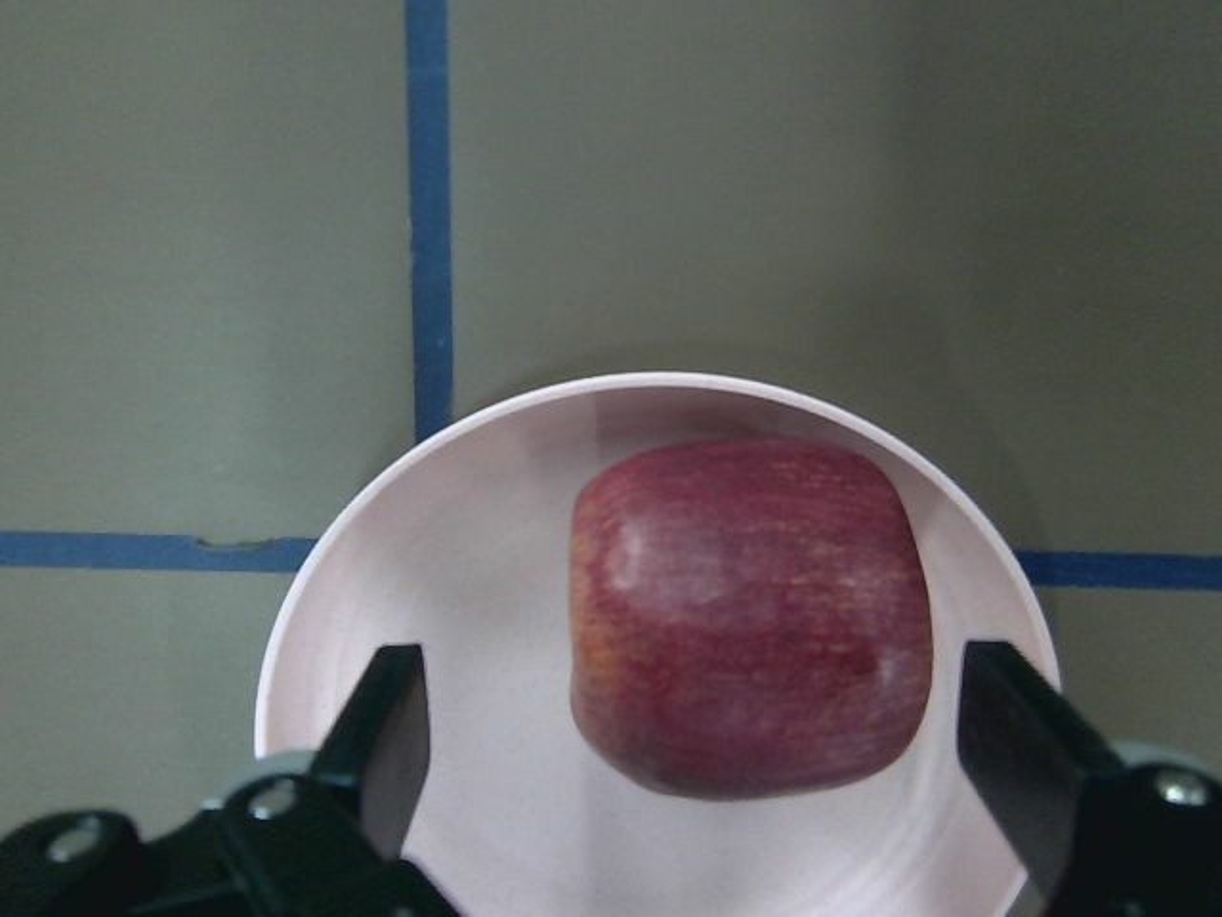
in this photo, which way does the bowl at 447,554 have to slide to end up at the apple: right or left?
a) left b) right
b
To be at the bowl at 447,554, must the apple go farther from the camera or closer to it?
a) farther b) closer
a
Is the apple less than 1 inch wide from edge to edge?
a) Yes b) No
b
